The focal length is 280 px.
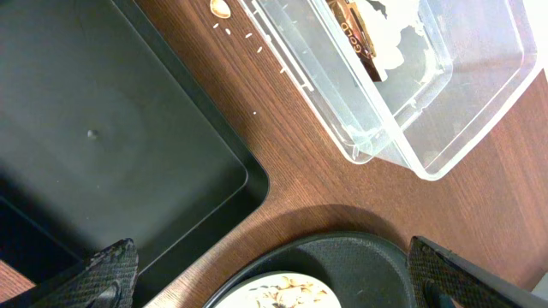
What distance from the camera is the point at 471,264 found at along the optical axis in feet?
0.234

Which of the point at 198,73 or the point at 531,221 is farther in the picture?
the point at 531,221

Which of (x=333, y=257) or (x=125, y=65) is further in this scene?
(x=333, y=257)

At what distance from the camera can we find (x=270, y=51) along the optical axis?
27.9 centimetres

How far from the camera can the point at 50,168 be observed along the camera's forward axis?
0.742ft

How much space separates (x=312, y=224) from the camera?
0.327 metres

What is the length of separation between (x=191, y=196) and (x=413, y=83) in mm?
293

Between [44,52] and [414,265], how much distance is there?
11.07 inches

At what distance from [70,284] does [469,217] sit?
0.512 metres

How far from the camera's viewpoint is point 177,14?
244mm

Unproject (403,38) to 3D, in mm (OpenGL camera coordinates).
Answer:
(153, 138, -327)

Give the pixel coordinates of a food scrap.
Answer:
(221, 8)

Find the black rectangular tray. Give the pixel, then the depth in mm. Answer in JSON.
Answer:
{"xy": [104, 145], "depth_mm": 238}

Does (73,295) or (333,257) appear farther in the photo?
(333,257)

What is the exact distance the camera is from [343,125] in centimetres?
31.6

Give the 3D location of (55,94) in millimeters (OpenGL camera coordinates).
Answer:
(-176, 48, -220)

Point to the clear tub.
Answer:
(411, 85)

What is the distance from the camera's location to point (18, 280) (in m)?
0.231

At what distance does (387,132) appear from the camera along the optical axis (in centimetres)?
21.8

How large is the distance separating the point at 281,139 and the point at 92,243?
20.2cm
